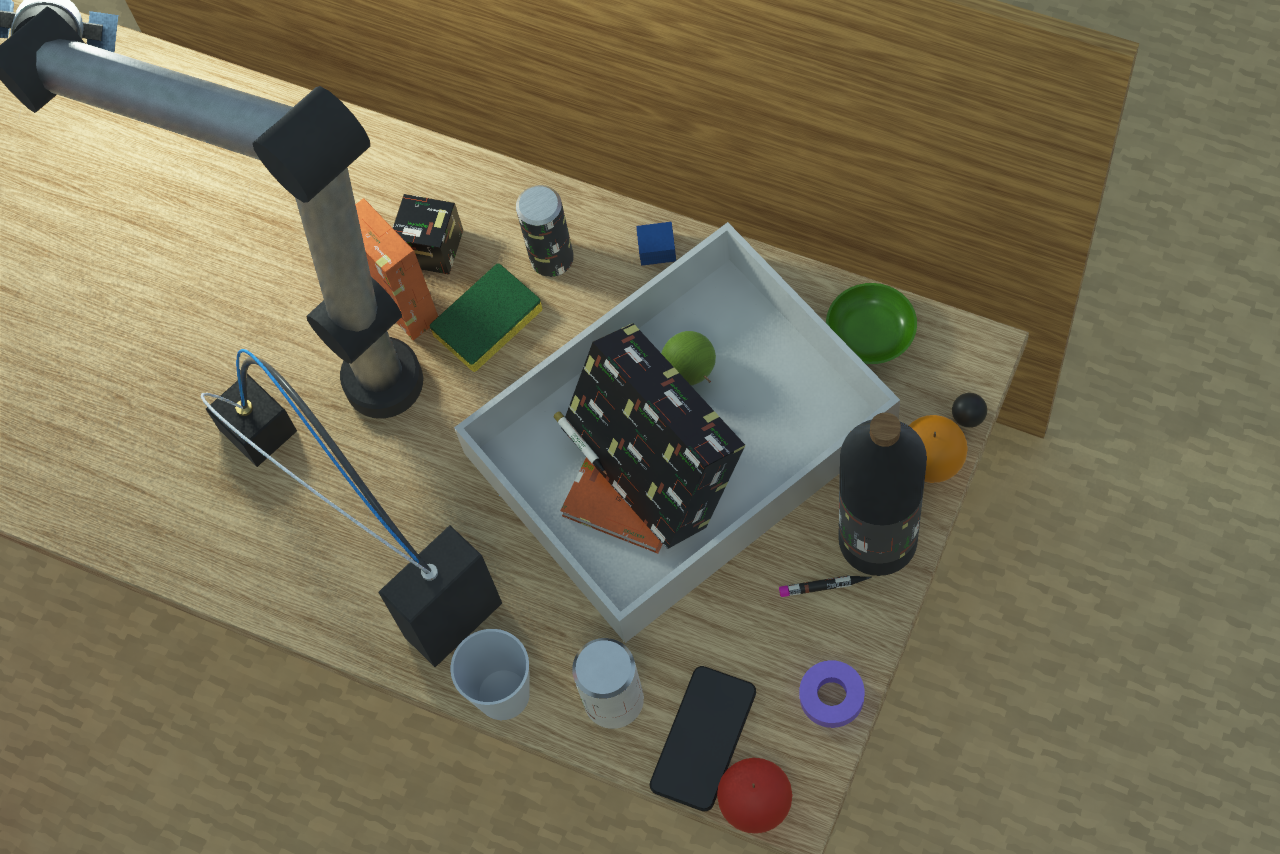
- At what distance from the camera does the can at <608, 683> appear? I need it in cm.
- ~218 centimeters.
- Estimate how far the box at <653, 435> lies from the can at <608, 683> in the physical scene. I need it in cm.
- ~28 centimeters.
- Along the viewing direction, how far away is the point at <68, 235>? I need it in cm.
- ~260 centimeters.
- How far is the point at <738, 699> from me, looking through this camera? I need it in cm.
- ~228 centimeters.
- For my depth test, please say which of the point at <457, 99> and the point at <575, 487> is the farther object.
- The point at <457, 99>.
